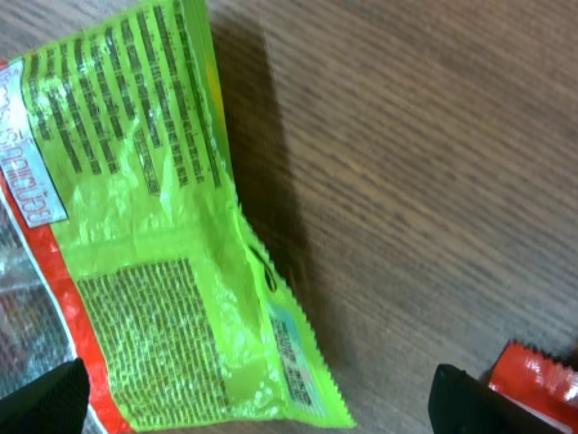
lateral correction for the red packet at (569, 399):
right
the red packet at (569, 399) offset from the fingertips along pointing direction:
2.7 cm
